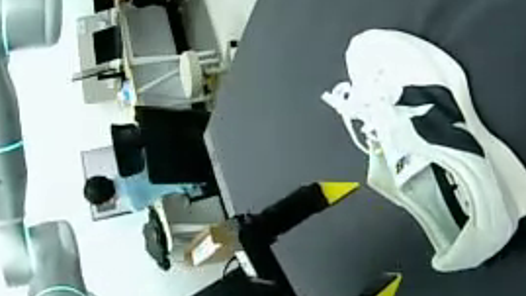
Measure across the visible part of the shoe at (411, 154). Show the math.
Physical size ≈ 12.6 cm
Opposite edges: (368, 183), (475, 113)
Apparent size = √((475 - 368)² + (183 - 113)²) = 128 px
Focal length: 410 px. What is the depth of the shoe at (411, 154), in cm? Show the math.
Depth = focal length × physical size / apparent size = 410 × 12.6 / 128 = 40.4 cm
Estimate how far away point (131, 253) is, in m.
3.13
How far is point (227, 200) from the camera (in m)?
1.20
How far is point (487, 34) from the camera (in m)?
0.36
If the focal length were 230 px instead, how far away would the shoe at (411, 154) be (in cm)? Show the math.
Depth = focal length × physical size / apparent size = 230 × 12.6 / 128 = 22.6 cm
